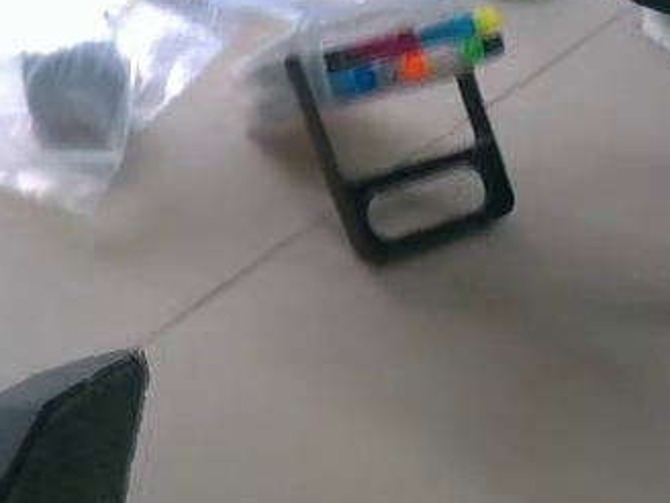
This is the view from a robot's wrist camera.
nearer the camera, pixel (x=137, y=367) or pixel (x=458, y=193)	Pixel (x=137, y=367)
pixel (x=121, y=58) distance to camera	16.8 inches
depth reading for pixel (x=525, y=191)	15.6 inches
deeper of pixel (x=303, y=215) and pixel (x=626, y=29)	Pixel (x=626, y=29)
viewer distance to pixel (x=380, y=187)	13.9 inches
